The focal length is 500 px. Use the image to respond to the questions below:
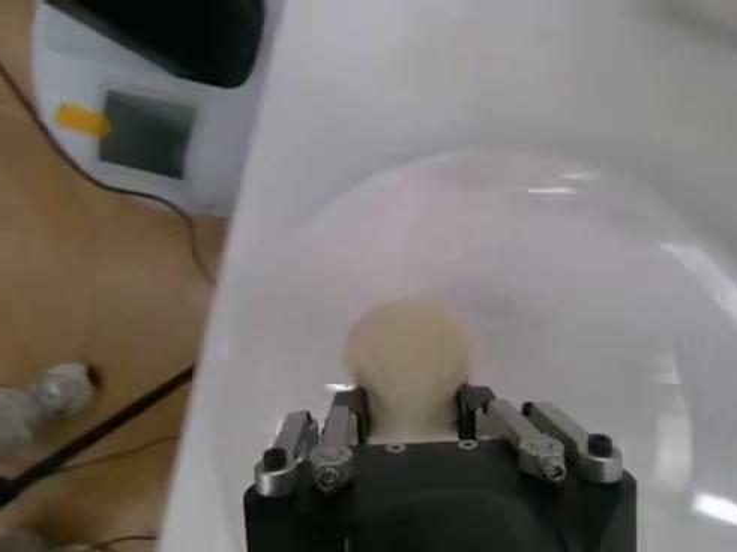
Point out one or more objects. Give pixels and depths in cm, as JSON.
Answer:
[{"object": "plate", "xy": [580, 269], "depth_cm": 28.2}, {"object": "held baozi", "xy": [407, 348], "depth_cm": 23.7}]

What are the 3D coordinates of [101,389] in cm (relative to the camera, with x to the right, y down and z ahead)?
(-59.3, 25.2, 111.2)

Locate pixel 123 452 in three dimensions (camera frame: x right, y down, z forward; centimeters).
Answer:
(-54.3, 39.2, 110.7)

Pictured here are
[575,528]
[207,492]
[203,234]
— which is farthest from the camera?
[203,234]

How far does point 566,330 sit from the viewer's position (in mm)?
284

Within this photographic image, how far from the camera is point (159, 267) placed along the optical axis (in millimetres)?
1098

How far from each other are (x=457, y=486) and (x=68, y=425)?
1241 mm

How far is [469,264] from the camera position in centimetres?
28.8

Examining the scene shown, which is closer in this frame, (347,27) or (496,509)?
(496,509)

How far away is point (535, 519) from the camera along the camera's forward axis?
13.0cm

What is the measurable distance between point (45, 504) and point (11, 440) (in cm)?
24.1

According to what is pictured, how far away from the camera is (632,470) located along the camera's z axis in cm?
27.7

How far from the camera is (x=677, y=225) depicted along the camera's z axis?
277 millimetres

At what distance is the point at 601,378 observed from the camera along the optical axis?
11.07 inches

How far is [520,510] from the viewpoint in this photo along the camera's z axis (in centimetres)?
13.2

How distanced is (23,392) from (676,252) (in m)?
1.221

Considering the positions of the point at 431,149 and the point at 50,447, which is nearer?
the point at 431,149

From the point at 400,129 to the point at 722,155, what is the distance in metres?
0.192
